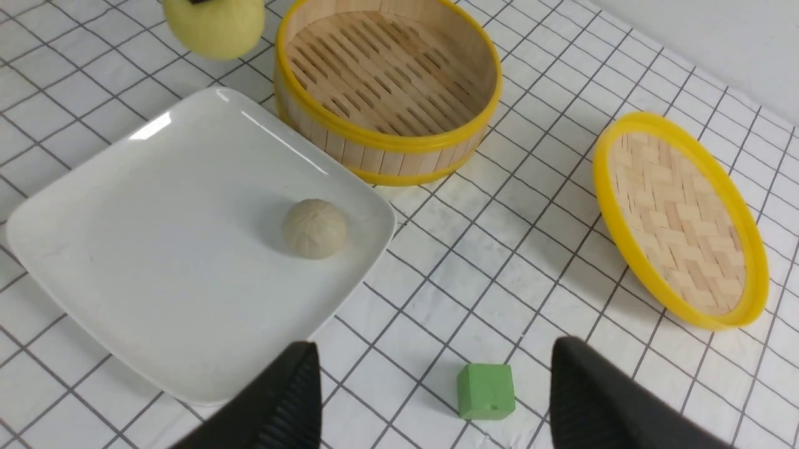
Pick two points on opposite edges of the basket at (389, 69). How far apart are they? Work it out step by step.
Physical size ≈ 21.5 cm
Edges: (275, 92), (500, 92)
Size in pixels = 500 - 275 = 225 px
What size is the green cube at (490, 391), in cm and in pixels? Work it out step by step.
Physical size ≈ 4.3 cm
Edges: (457, 391), (514, 391)
Size in pixels = 514 - 457 = 57 px
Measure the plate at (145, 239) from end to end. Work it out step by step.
Physical size ≈ 24.0 cm
Edges: (101, 343), (293, 131)
Size in pixels = √((293 - 101)² + (343 - 131)²) = 286 px
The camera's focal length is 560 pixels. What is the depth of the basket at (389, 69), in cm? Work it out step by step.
Depth = focal length × physical size / size in pixels = 560 × 21.5 / 225 = 53.5 cm
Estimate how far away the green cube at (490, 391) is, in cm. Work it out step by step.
Depth = focal length × physical size / size in pixels = 560 × 4.3 / 57 = 42.2 cm
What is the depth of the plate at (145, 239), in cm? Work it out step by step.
Depth = focal length × physical size / size in pixels = 560 × 24.0 / 286 = 47.0 cm
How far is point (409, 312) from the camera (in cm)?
47.8
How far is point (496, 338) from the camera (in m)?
0.483
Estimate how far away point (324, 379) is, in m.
0.435
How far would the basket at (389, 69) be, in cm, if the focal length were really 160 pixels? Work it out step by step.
Depth = focal length × physical size / size in pixels = 160 × 21.5 / 225 = 15.3 cm
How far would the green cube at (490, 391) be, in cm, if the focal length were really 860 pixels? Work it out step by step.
Depth = focal length × physical size / size in pixels = 860 × 4.3 / 57 = 64.9 cm
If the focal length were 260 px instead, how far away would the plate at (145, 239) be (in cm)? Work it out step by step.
Depth = focal length × physical size / size in pixels = 260 × 24.0 / 286 = 21.8 cm
